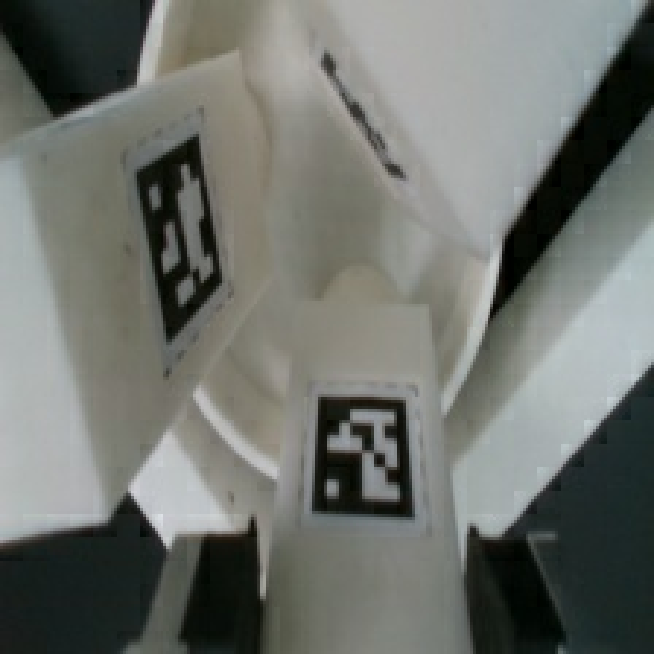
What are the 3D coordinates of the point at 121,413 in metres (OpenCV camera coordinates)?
(-0.037, 0.009, 0.082)

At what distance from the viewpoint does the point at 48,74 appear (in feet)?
0.500

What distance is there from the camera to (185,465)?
14.8cm

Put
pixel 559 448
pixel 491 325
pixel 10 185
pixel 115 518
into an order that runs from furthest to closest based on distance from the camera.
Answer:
pixel 115 518
pixel 491 325
pixel 559 448
pixel 10 185

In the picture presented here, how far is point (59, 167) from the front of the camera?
7.4 cm

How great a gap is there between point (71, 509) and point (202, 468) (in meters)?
0.076

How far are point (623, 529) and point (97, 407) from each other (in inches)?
7.09

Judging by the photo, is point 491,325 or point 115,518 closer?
point 491,325

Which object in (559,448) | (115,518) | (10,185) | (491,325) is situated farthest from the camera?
(115,518)

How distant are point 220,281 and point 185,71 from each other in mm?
29

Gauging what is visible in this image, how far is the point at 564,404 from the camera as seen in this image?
0.425 feet

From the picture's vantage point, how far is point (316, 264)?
0.155 metres

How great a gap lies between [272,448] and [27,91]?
105mm

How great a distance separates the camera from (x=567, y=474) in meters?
0.170

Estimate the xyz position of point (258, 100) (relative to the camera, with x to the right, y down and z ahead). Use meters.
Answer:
(-0.023, -0.039, 0.144)

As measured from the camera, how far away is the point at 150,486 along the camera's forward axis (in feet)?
0.483

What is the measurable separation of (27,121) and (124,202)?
0.089m

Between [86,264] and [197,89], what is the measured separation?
0.146 ft

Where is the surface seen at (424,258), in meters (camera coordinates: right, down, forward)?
(0.030, -0.011, 0.149)

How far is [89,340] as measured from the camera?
0.077 m

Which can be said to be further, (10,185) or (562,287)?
(562,287)

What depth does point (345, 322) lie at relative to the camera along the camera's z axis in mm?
98

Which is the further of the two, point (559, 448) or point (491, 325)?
point (491, 325)
